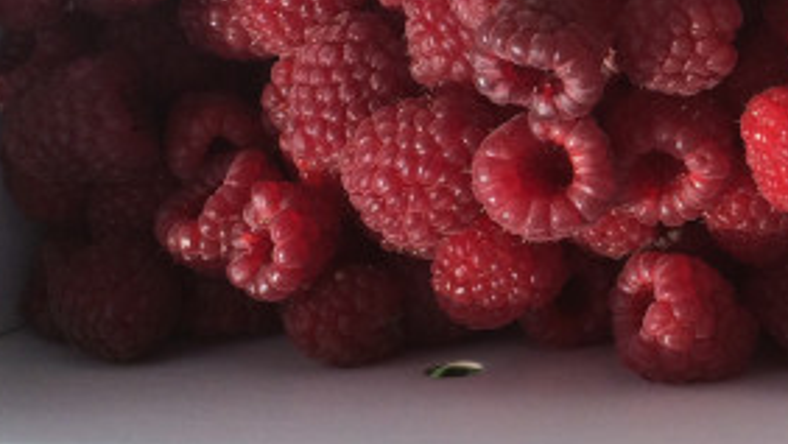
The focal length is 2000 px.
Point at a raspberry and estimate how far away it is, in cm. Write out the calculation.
Position in the image: (417, 168)
Opposite edges: (381, 244), (454, 90)
Apparent size = √((454 - 381)² + (244 - 90)²) = 170 px
Real size ≈ 2.5 cm
Depth = focal length · real size / apparent size = 2000 · 2.5 / 170 = 29.4 cm
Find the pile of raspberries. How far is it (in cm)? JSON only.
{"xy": [641, 46], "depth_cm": 29.2}
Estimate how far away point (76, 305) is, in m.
0.314
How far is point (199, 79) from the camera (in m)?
0.335
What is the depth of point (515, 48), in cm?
27.6
